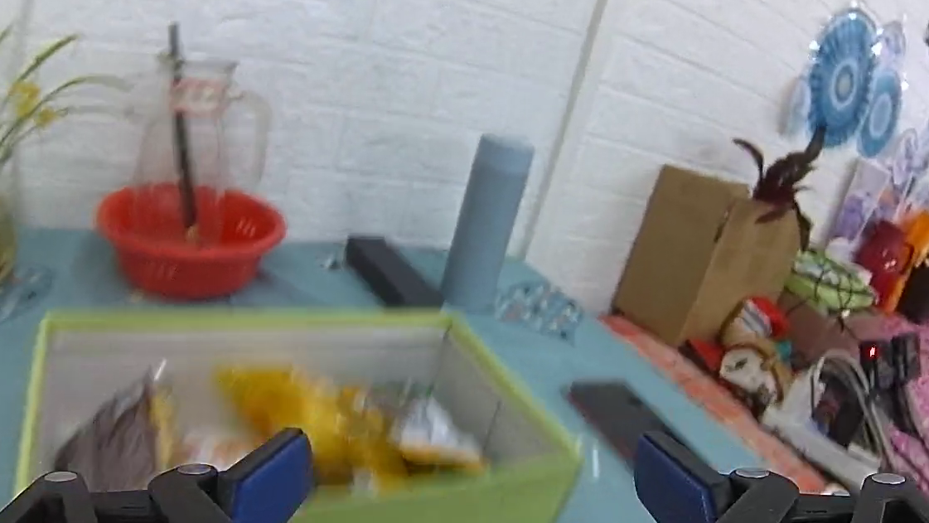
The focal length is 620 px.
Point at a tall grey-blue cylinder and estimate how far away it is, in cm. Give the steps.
Position in the image: (500, 168)
Endpoints: (458, 216), (512, 230)
Span in pixels = √((512 - 458)² + (230 - 216)²) = 56 px
True span ≈ 5.8 cm
Distance from the camera = focal length × true span / span in pixels = 620 × 5.8 / 56 = 64.2 cm
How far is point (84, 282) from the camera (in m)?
0.494
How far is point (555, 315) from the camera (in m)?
0.728
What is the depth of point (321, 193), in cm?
70.7
